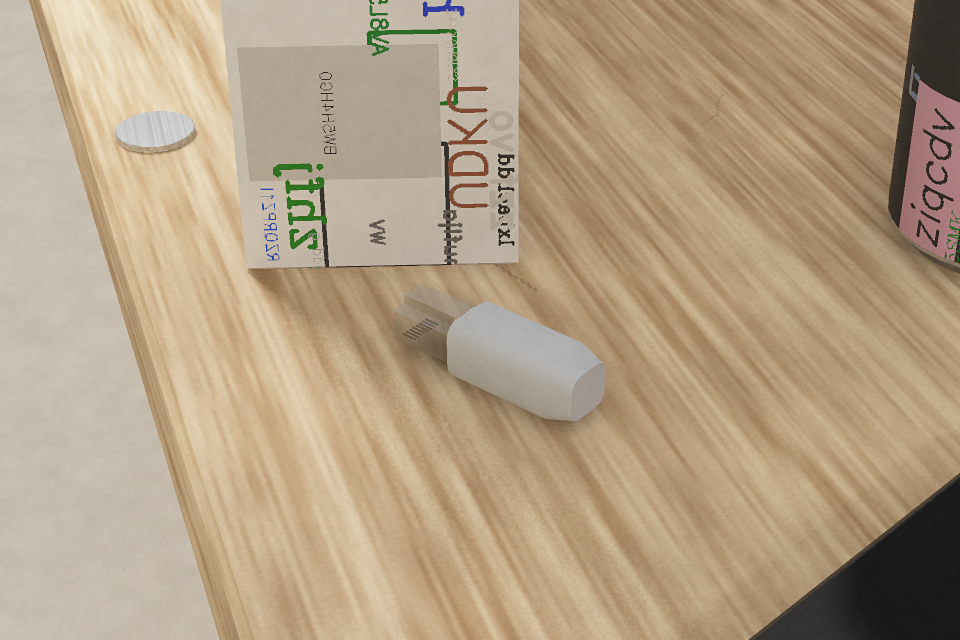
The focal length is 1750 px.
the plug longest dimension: 0.046 meters
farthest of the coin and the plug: The coin
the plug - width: 0.016 meters
